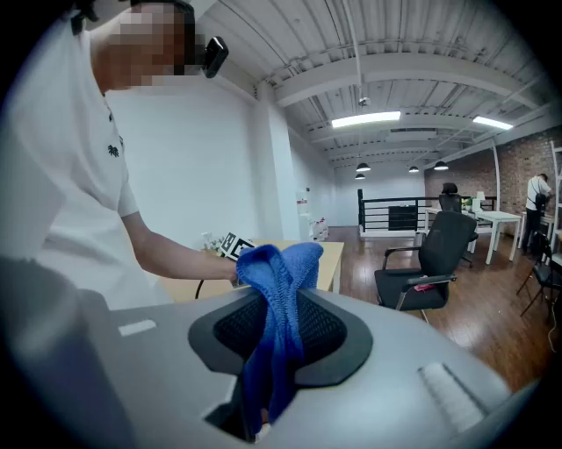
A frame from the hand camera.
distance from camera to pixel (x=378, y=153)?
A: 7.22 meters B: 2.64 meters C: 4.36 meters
C
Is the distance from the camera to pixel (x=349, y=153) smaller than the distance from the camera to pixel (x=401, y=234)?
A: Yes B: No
B
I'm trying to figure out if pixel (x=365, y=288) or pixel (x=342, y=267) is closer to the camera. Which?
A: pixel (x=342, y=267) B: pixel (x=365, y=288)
B
